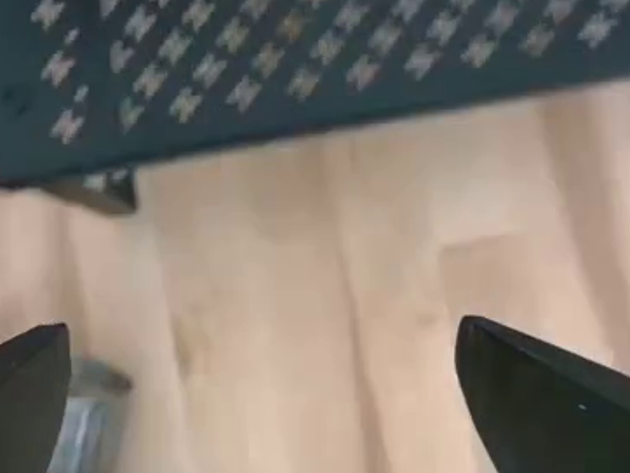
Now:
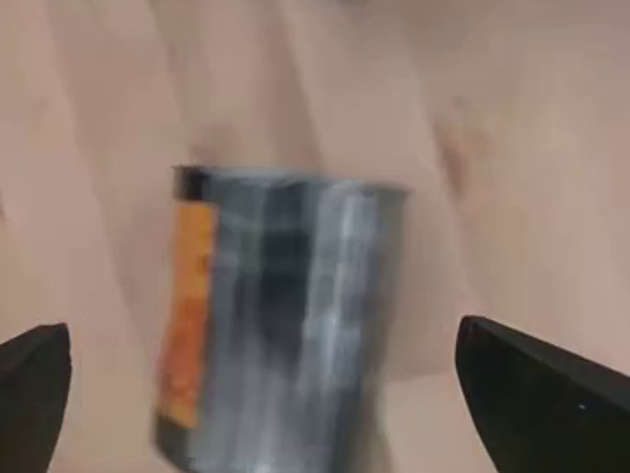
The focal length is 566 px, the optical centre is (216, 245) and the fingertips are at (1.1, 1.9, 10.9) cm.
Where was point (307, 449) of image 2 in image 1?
out of view
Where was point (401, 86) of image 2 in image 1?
[152, 289]
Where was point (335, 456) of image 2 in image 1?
out of view
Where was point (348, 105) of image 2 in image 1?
[113, 296]
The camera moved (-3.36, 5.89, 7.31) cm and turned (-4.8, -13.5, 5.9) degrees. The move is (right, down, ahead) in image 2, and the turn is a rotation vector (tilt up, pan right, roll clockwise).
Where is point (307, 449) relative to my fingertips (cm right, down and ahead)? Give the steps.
Same point in image 1: out of view, so can't triangulate
Depth by eye ≈ 15.2 cm
Right of the camera = (x − centre x) × depth ÷ focal length = (307 − 216) × 15.2 ÷ 566 = 2.4 cm
Down from the camera = (y − centre y) × depth ÷ focal length = (449 − 245) × 15.2 ÷ 566 = 5.5 cm
Offset = (right, down, depth) − fingertips = (2.4, 5.5, 15.2) − (1.1, 1.9, 10.9) = (1.3, 3.6, 4.3) cm
If I closed now, would that point be between the fingertips? no
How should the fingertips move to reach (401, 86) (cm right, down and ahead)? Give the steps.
Same point in image 1: (152, 289)
Lens distortion: small
With the camera's turn undone = (152, 289) rotated by (4.8, 13.5, -5.9) degrees = (288, 241)
Disparity in y = 241 − 86 = 155 px
Pixels from centre = 241 − 245 = -4 px
Depth = (focal length × move down − pixels from centre × move ahead) ÷ disparity = (566 × 5.89 − (-4) × 7.31) ÷ 155 = (3333.74 − (-29.24)) ÷ 155 = 3362.98 ÷ 155 = 21.7 cm
Right of the camera = (x − centre x) × depth ÷ focal length = (401 − 216) × 21.7 ÷ 566 = 7.1 cm
Down from the camera = (y − centre y) × depth ÷ focal length = (86 − 245) × 21.7 ÷ 566 = -6.1 cm
Offset = (right, down, depth) − fingertips = (7.1, -6.1, 21.7) − (1.1, 1.9, 10.9) = (6.0, -8.0, 10.8) cm
If I closed now, would that point be between the fingertips? no
